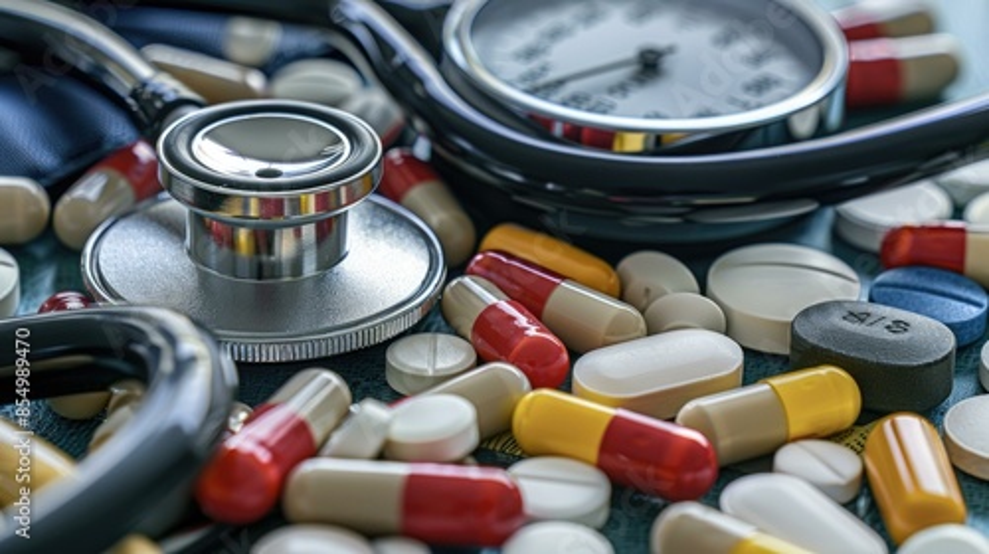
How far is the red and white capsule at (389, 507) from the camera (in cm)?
22.9
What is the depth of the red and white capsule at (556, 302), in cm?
26.9
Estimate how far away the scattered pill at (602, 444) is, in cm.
24.1
